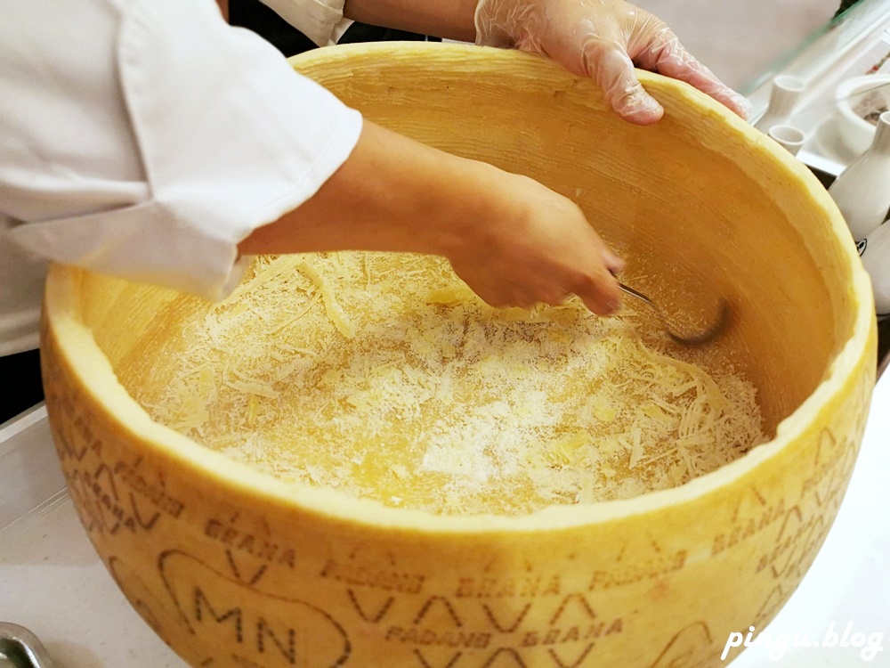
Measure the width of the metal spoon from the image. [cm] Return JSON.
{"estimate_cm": 3.6}
